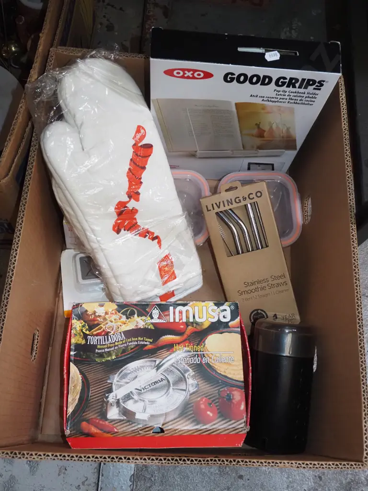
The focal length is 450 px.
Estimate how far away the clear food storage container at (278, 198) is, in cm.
78.2
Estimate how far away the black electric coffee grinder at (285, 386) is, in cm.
65.7
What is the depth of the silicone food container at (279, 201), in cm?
78.2
